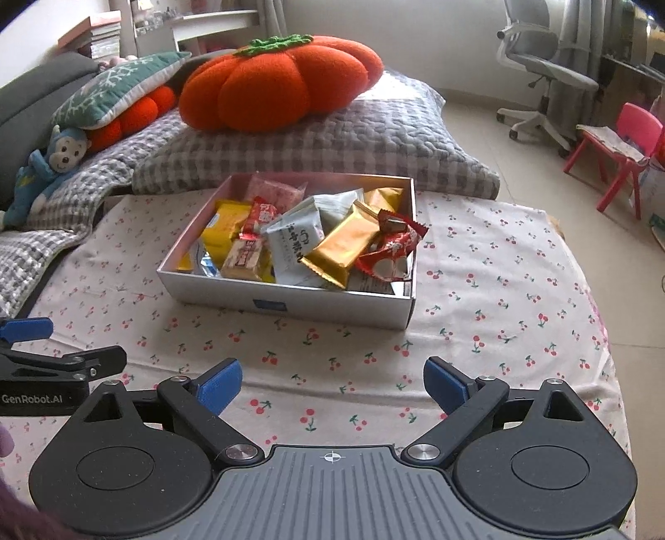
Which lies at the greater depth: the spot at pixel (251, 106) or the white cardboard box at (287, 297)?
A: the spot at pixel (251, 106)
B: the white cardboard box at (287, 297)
A
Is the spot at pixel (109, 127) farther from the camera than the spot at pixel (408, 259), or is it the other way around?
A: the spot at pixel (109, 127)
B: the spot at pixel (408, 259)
A
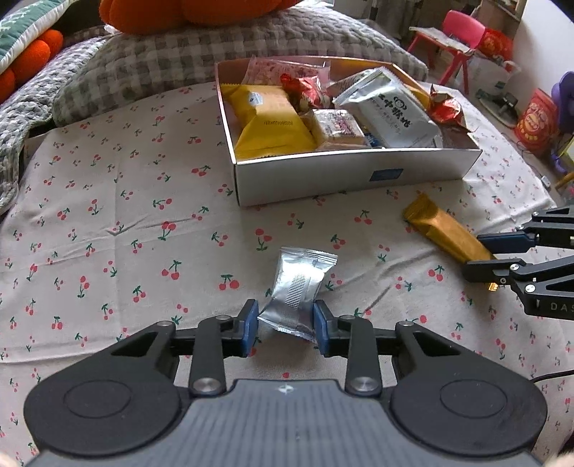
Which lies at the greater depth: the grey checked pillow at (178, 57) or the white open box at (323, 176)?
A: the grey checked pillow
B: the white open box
A
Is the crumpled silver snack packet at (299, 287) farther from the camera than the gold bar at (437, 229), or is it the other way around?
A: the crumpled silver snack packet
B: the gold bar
B
